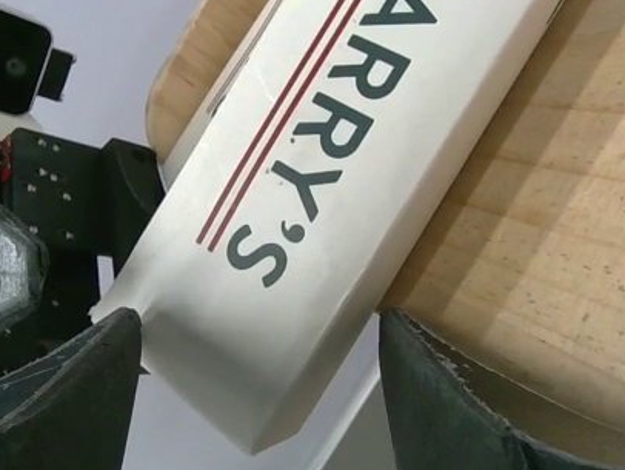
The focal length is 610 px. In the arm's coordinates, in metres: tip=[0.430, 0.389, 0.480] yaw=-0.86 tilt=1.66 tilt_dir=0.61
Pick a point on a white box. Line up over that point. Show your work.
White box: at (397, 124)
Where the gripper would land: (345, 367)
Gap right in the image ≈ 0.052 m
Gap up in the image ≈ 0.024 m
Image right, in the arm's axes = (cos(yaw), sin(yaw)) = (cos(-0.86), sin(-0.86)) = (0.652, -0.758)
Image up, in the arm's axes = (-sin(yaw), cos(yaw)) = (0.758, 0.652)
Move = gap right × image right + gap up × image up = 0.052 × (0.652, -0.758) + 0.024 × (0.758, 0.652) = (0.052, -0.024) m
New position = tip + move = (0.430, 0.389) + (0.052, -0.024) = (0.482, 0.365) m
Length of the move = √(0.052² + (-0.024)²) = 0.057 m
Lined up before the move (within 0.02 m)? 0.057 ≥ 0.02, so no
